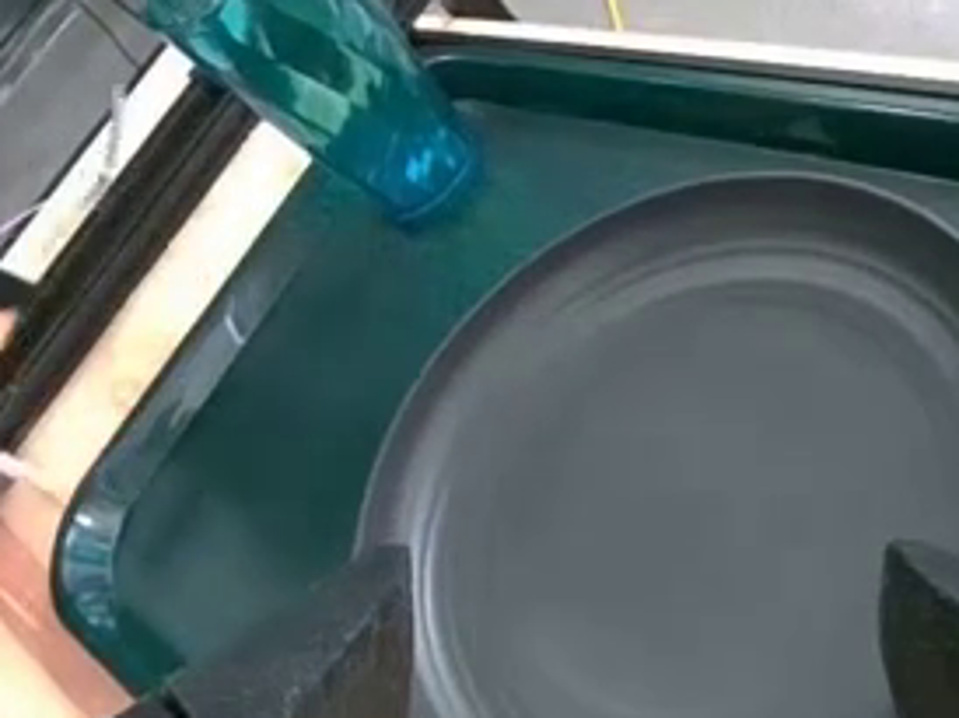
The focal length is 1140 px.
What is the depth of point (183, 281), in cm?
67.4
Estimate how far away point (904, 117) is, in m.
0.426
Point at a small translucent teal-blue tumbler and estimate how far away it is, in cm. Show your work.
Pixel: (264, 1)
Opposite edges: (268, 118), (381, 4)
Apparent span = √((381 - 268)² + (118 - 4)²) = 161 px
Real span ≈ 7.3 cm
Distance = focal length × real span / apparent span = 1140 × 7.3 / 161 = 51.7 cm
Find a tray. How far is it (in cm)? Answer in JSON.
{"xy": [218, 502], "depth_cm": 55.6}
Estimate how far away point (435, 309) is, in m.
0.546
